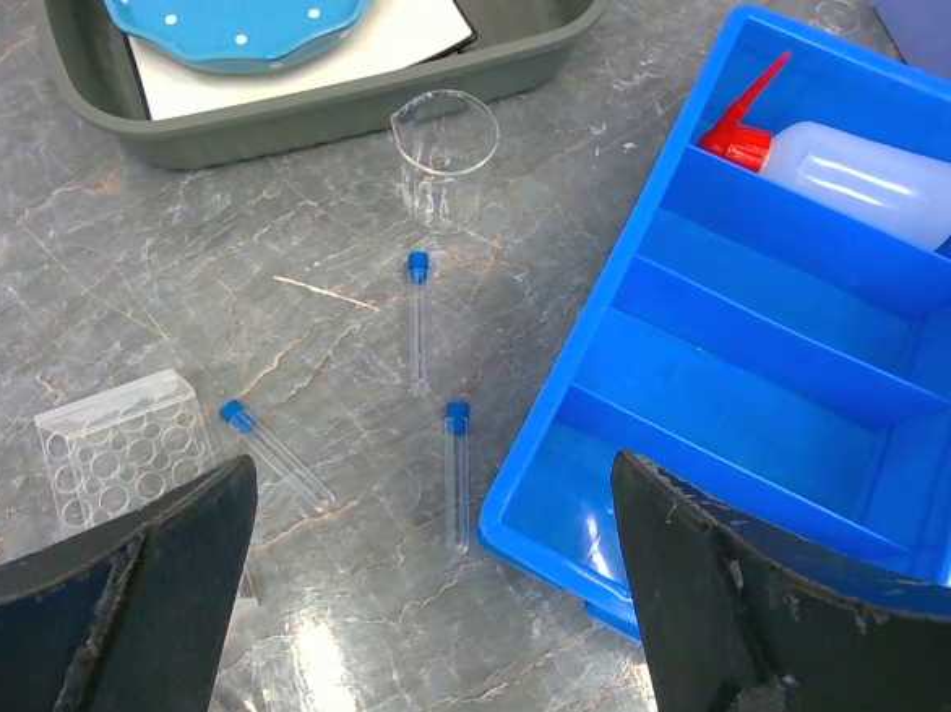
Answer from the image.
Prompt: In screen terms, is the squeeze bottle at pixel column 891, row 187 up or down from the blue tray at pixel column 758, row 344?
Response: up

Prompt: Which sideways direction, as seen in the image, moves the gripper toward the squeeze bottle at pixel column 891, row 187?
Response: right

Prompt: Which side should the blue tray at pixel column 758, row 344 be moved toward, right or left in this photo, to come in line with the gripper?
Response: left

